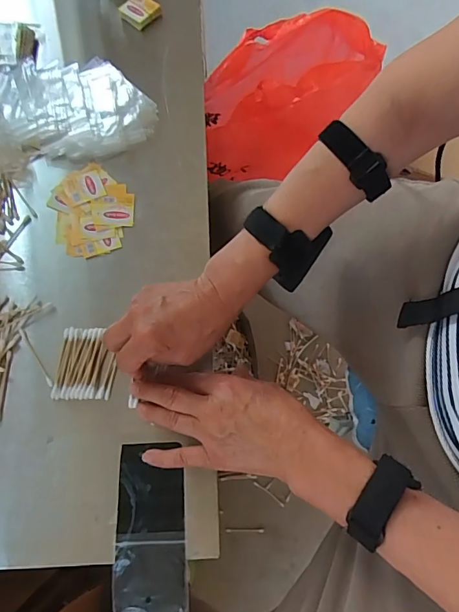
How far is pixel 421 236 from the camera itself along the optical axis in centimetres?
42.0

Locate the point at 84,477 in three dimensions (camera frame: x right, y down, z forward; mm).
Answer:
(-139, 164, 417)

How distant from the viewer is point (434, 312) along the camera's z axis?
13.69 inches

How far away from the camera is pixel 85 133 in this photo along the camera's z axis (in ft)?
1.701

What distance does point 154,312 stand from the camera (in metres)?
0.379

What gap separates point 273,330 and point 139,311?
22.83 inches

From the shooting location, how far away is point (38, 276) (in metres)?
0.473

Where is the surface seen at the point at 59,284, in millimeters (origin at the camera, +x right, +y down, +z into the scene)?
(-184, -23, 473)

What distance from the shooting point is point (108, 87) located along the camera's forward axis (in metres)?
0.538

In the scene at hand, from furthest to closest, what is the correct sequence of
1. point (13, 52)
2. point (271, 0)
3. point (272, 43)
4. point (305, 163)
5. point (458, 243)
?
1. point (271, 0)
2. point (272, 43)
3. point (13, 52)
4. point (458, 243)
5. point (305, 163)

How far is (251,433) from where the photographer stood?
1.173ft

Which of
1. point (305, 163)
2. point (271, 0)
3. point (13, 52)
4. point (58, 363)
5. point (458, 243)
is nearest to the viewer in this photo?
point (305, 163)

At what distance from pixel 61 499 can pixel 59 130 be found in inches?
16.06

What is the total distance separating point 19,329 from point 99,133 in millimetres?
247

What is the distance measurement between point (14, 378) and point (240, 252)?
262 mm

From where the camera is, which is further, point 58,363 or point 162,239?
point 162,239

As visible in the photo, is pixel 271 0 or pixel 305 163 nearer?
pixel 305 163

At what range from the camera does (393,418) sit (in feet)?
1.293

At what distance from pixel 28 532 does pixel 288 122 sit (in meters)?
0.805

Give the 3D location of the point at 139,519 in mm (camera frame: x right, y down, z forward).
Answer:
(-82, 196, 401)

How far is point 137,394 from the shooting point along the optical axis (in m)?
0.428

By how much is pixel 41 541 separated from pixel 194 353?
220mm

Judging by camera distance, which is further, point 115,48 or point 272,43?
point 272,43
